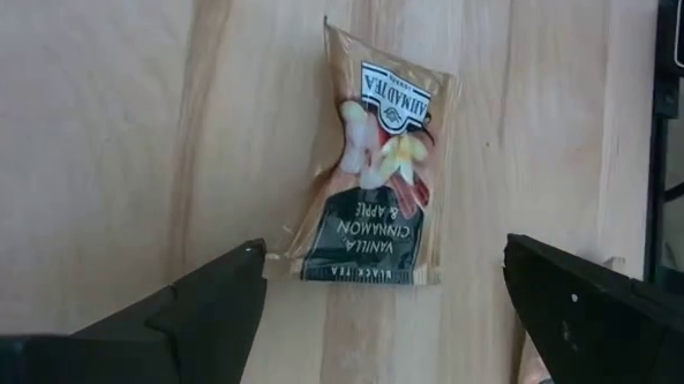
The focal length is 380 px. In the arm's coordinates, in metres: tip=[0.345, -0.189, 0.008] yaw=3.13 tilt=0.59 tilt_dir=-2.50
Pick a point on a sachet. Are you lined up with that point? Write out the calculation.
Sachet: pixel (374, 160)
Going straight down, the gripper lands at: (372, 243)
Offset right in the picture ≈ 0.000 m
Offset up in the picture ≈ 0.025 m
Picture right, in the arm's axes = (cos(yaw), sin(yaw)) = (cos(3.13), sin(3.13)) = (-1.000, 0.012)
Picture up, in the arm's axes = (-sin(yaw), cos(yaw)) = (-0.012, -1.000)
Move = offset right × picture right + offset up × picture up = 0.000 × (-1.000, 0.012) + 0.025 × (-0.012, -1.000) = (0.000, -0.025) m
New position = tip + move = (0.345, -0.189) + (0.000, -0.025) = (0.345, -0.214) m
Distance to move = √(0.000² + (-0.025)²) = 0.025 m
Lined up (within 0.02 m)? 0.025 ≥ 0.02, so no
